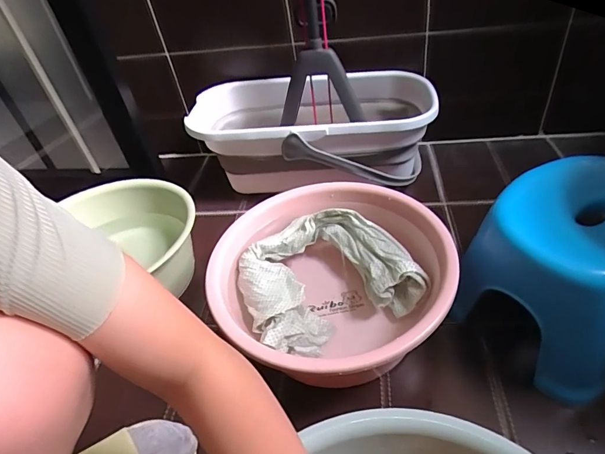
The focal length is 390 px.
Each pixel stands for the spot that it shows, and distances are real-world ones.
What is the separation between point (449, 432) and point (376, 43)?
0.808 metres

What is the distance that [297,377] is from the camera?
0.546 m

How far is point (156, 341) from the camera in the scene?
267mm

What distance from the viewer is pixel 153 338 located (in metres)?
0.265

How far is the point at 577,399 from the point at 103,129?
979mm

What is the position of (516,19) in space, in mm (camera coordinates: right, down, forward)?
(461, -448, 796)

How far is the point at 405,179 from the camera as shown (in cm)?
81.0

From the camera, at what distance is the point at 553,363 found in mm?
470

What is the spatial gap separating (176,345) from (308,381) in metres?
0.316

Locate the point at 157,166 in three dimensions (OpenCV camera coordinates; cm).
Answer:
(-32.4, -13.8, 90.9)

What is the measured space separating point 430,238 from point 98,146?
75.6 cm

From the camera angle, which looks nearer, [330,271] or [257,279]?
[257,279]

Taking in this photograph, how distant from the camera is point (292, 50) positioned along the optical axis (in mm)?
946

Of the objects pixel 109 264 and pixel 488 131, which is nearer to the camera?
pixel 109 264

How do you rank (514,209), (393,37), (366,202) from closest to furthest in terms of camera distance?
1. (514,209)
2. (366,202)
3. (393,37)

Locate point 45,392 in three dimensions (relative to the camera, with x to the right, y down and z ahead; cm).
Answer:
(-13.5, 8.8, 21.8)

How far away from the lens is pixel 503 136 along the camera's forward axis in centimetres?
95.8

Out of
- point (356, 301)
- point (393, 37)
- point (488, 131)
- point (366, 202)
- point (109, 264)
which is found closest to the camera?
point (109, 264)

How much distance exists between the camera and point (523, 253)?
456 mm

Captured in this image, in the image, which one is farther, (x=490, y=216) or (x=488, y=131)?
(x=488, y=131)

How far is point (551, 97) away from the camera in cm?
86.4

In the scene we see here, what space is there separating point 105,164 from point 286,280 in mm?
610

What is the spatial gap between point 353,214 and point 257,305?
0.217 meters
